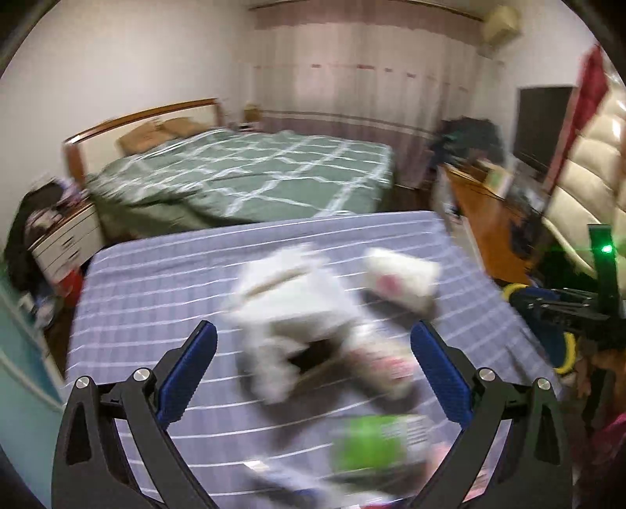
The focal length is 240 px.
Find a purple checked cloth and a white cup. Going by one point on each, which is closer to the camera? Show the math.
Purple checked cloth: pixel (156, 282), depth ≈ 28.8 cm
White cup: pixel (399, 278), depth ≈ 25.6 cm
Depths: 25.6 < 28.8
Answer: white cup
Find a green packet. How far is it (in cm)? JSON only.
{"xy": [371, 442], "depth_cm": 12.1}
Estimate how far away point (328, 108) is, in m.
2.603
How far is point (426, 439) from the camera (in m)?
0.118
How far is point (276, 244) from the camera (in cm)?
35.5
